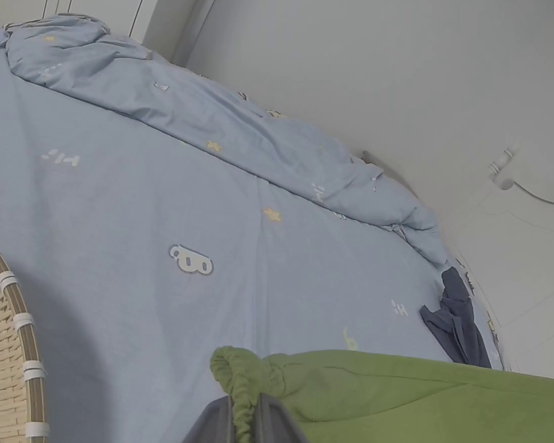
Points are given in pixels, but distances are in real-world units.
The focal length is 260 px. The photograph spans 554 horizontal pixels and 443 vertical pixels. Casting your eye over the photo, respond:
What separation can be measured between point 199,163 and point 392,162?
1.54 m

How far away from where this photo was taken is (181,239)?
0.953ft

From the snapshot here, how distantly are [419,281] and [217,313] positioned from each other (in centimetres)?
59.3

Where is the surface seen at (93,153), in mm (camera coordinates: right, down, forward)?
(-251, -105, 313)

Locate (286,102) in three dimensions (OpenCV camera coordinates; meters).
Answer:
(0.063, -0.667, 1.439)

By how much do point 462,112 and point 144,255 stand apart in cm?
192.4

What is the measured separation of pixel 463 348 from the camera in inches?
18.27

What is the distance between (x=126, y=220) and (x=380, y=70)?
1.54 meters

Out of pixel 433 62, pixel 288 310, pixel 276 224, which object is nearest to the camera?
pixel 288 310

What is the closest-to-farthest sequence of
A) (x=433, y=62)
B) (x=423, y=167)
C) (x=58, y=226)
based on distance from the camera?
(x=58, y=226) < (x=433, y=62) < (x=423, y=167)

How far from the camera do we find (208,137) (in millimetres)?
497

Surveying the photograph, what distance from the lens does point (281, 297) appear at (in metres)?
0.32

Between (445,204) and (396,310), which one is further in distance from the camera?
(445,204)

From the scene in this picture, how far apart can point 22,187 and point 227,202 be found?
27.4 cm

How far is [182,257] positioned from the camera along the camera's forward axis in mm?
273

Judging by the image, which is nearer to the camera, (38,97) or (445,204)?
(38,97)

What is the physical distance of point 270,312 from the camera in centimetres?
28.7

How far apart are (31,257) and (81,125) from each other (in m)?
0.27

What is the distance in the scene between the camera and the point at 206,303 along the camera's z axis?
0.25 metres

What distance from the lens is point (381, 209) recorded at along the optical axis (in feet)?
2.30

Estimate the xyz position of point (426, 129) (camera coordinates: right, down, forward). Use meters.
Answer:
(0.933, -0.593, 1.533)

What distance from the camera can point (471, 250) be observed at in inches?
41.56

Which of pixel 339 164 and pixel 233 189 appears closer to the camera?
pixel 233 189
